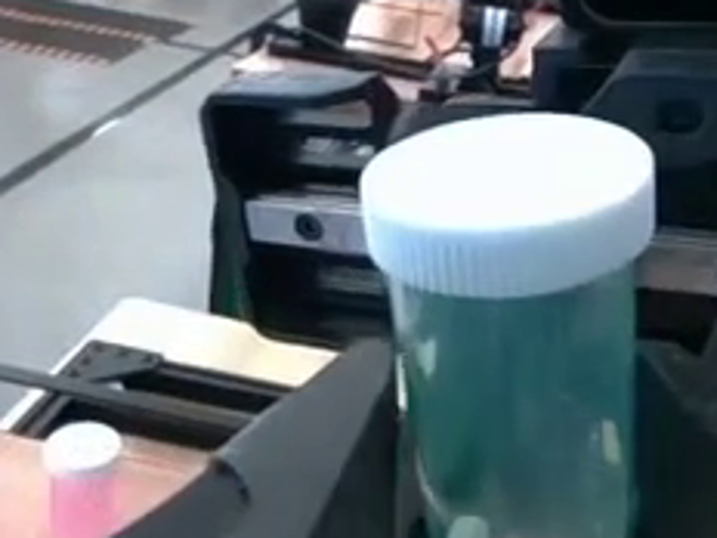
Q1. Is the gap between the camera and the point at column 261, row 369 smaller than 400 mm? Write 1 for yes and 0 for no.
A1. 0

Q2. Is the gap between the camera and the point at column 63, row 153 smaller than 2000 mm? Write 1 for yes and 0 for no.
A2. 0

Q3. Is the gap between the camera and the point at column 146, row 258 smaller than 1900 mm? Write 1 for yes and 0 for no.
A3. 0

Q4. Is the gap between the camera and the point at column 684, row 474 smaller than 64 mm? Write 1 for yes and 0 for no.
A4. 0

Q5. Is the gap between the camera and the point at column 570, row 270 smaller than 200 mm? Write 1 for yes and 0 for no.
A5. 1

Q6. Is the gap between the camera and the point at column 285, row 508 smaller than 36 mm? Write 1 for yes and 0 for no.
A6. 0

